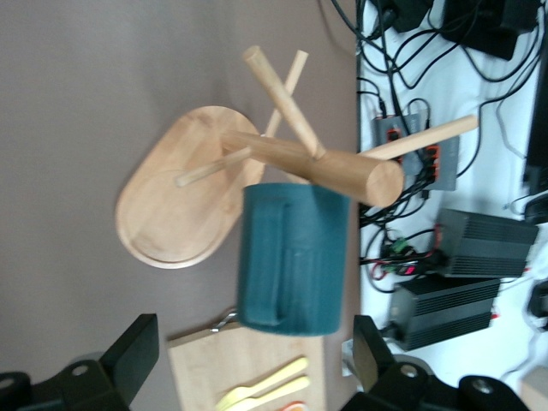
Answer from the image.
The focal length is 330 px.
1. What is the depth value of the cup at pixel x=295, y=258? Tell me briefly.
From the lens, the cup at pixel x=295, y=258 is about 206 mm away.
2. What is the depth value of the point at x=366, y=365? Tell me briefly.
From the lens, the point at x=366, y=365 is about 126 mm away.
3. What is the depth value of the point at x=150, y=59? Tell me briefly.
From the lens, the point at x=150, y=59 is about 363 mm away.
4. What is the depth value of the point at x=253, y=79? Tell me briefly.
From the lens, the point at x=253, y=79 is about 415 mm away.
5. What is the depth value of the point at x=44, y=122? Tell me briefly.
From the lens, the point at x=44, y=122 is about 339 mm away.
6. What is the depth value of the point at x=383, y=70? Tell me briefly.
From the lens, the point at x=383, y=70 is about 496 mm away.
